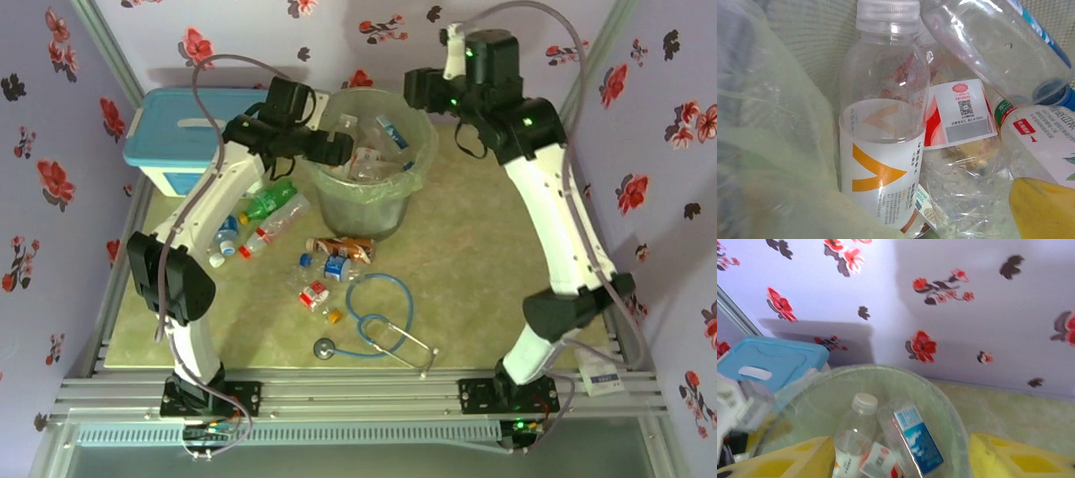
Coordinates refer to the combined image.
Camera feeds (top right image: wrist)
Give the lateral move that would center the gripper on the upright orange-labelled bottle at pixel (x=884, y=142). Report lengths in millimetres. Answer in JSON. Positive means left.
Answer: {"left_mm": 6}
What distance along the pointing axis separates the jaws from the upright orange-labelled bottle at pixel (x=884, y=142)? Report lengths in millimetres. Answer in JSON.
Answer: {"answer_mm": 57}
